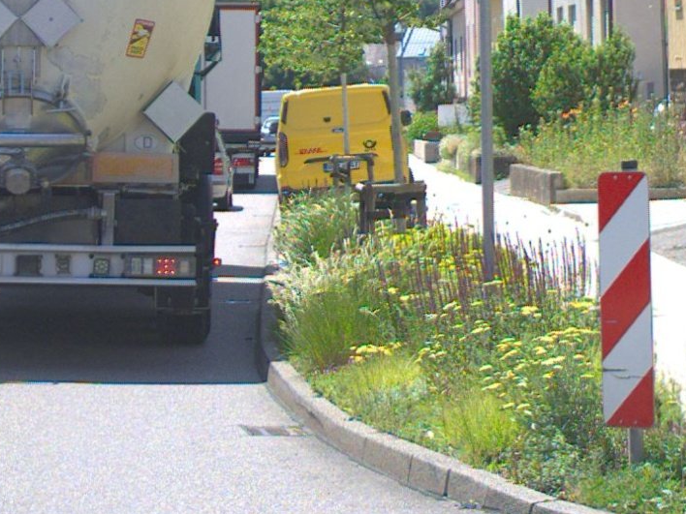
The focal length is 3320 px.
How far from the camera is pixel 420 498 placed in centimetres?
1367

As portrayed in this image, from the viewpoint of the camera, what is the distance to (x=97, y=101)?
67.5 ft

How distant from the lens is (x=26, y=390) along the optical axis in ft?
63.5

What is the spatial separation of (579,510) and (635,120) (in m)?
38.5

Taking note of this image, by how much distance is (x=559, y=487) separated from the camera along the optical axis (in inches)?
513

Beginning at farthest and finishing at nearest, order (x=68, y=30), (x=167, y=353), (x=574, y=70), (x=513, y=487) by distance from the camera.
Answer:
1. (x=574, y=70)
2. (x=167, y=353)
3. (x=68, y=30)
4. (x=513, y=487)

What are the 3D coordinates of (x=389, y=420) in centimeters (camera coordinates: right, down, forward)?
(22, 78, 1601)

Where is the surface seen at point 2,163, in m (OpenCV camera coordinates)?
(-2.15, -0.59, 20.91)

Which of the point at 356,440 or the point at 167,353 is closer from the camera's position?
the point at 356,440

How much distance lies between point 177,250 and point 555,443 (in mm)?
7350

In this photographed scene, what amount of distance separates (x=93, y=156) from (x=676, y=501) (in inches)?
345

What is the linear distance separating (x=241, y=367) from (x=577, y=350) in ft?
26.0

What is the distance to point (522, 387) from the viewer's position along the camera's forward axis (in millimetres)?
15746

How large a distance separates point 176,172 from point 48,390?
2.27m

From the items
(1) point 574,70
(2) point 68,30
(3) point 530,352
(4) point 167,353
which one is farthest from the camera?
(1) point 574,70

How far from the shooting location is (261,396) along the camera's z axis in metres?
19.2

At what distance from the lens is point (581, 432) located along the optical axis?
13303mm

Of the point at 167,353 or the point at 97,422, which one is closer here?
the point at 97,422

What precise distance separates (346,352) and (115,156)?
3189 mm

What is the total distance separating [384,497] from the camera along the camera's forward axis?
13.5 m

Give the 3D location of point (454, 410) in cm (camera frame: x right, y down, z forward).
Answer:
(53, 73, 1580)

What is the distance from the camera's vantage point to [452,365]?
1621 cm
